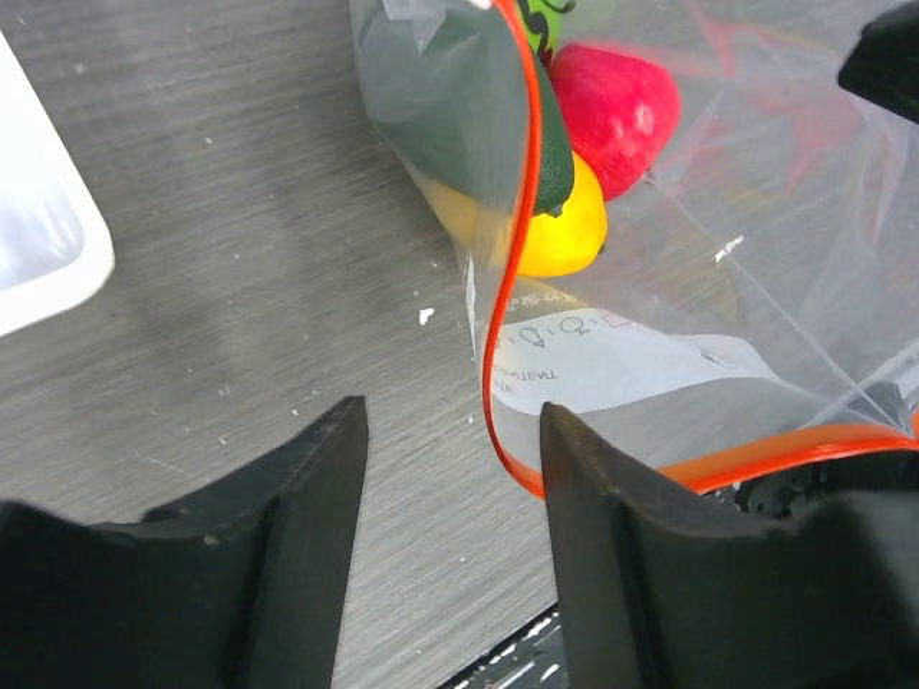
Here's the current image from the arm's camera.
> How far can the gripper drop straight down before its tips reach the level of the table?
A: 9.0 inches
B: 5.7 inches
B: 5.7 inches
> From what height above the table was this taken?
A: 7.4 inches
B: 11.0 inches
B: 11.0 inches
